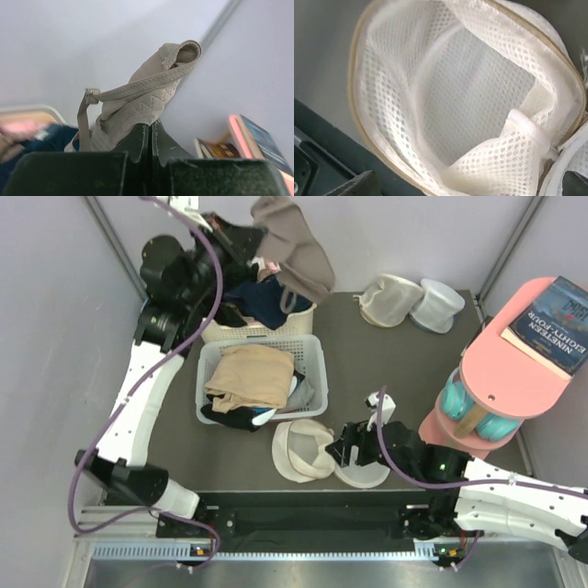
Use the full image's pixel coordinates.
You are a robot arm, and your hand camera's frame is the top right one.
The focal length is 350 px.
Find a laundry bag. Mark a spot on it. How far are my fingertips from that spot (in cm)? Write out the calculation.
Where the fingertips would meet: at (470, 178), depth ≈ 14.9 cm
Laundry bag: at (461, 105), depth ≈ 28.8 cm
Ahead = object depth - fingertip depth = 28.8 - 14.9 = 13.9 cm
Right of the fingertips ≈ -1.1 cm
Down from the fingertips ≈ -4.1 cm
Straight-line distance = sqrt(ahead^2 + right^2 + down^2) = sqrt(13.9^2 + (-1.1)^2 + (-4.1)^2) = 14.5 cm
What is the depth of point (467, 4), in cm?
21.1
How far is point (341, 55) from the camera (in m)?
0.41
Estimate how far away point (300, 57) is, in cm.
45.6
